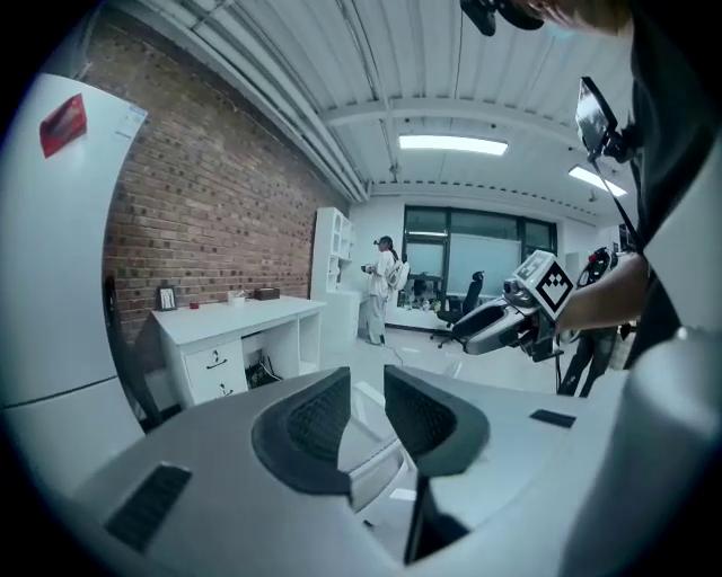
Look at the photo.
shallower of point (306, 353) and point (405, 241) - Point (306, 353).
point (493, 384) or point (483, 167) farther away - Point (483, 167).
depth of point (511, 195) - 2.38 metres.
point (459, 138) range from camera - 1.23 metres.
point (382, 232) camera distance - 3.17 metres.
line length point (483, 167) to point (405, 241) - 1.91 metres.
